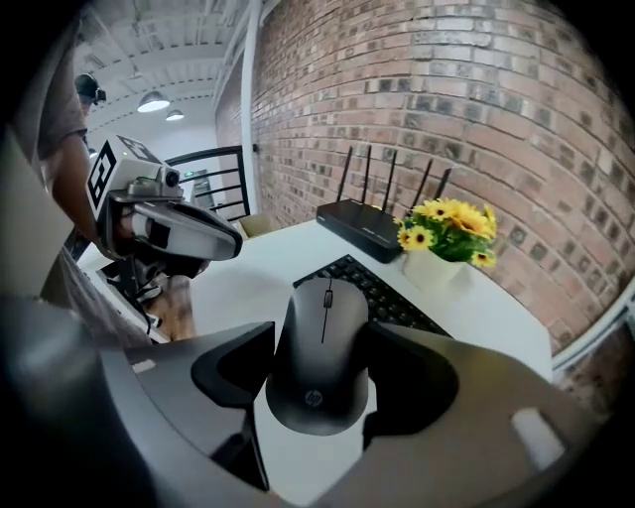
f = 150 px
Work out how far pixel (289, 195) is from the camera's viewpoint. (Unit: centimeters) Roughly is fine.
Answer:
106 centimeters
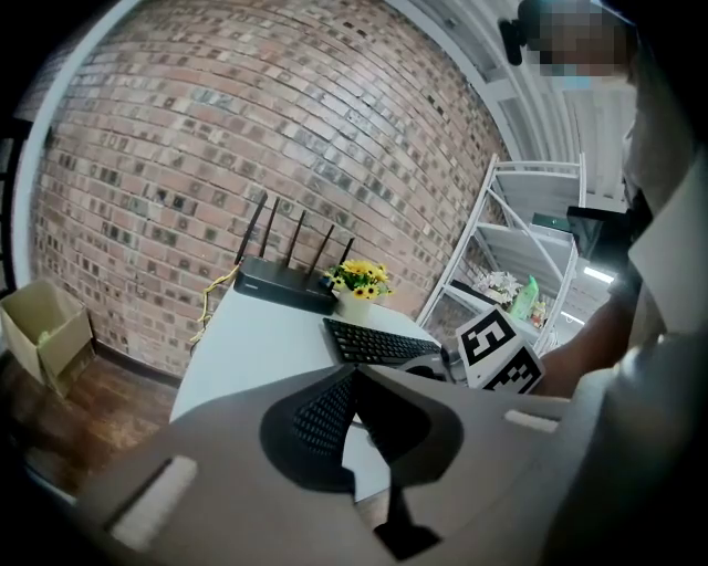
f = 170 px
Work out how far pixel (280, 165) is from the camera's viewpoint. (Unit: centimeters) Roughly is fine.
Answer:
45 centimeters
